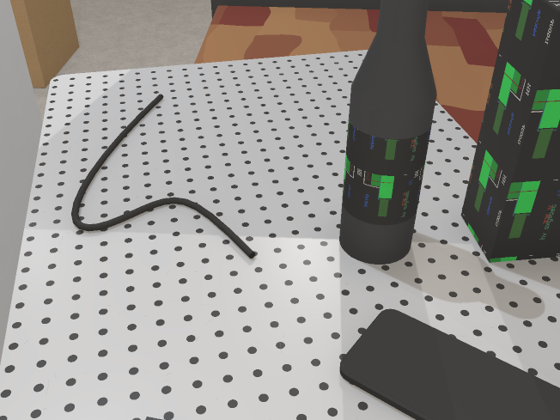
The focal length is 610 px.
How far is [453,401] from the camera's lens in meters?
0.373

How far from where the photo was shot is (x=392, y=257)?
1.589 ft

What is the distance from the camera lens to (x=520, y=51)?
16.39 inches

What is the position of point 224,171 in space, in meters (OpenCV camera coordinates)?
(-0.054, -0.038, 0.596)

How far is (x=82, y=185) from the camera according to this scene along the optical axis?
22.23 inches

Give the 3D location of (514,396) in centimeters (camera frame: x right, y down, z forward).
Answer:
(14.6, 11.6, 37.6)

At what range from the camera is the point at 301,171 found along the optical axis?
1.957 ft

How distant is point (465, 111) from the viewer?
0.705 m

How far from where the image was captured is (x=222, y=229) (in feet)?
1.692

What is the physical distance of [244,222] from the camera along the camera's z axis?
1.743ft

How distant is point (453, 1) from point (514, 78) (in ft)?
1.993

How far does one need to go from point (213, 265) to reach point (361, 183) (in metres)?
0.135

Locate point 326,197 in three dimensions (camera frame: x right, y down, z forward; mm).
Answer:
(43, -11, 561)

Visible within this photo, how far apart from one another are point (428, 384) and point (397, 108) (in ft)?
0.589

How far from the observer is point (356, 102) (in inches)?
16.56

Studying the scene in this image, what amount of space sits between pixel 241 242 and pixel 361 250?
9.7cm
